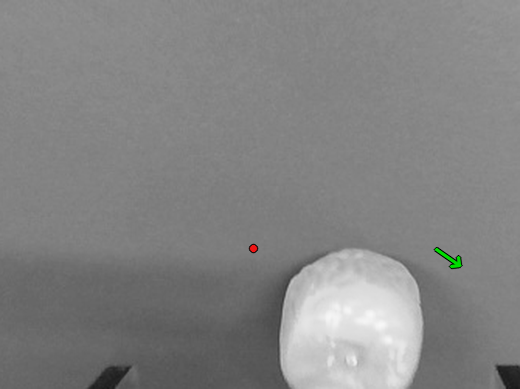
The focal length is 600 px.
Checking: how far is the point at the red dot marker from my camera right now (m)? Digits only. 0.331
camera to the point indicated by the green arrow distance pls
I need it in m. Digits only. 0.315
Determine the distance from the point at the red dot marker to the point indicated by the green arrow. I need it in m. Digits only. 0.112
